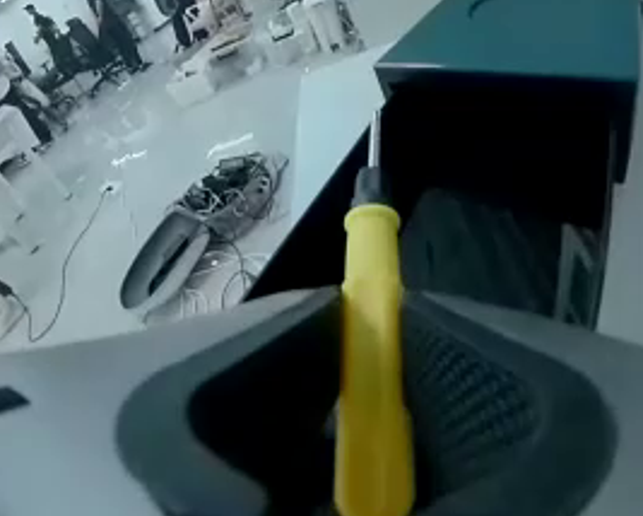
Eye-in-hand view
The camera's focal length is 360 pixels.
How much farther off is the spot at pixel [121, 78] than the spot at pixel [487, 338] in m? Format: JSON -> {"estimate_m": 3.60}
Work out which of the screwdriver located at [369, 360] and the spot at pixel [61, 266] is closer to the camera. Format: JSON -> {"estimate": "screwdriver located at [369, 360]"}
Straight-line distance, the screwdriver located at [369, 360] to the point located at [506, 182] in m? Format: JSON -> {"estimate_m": 0.14}
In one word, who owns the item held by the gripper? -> Unknown
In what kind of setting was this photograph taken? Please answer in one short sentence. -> It was taken indoors, in a room with a pale, shiny floor.
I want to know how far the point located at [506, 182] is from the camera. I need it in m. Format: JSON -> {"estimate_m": 0.19}
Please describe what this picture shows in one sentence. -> A gripper holds a yellow-handled screwdriver in front of an open dark compartment, with a container of tangled cables and various equipment on the floor in the background.
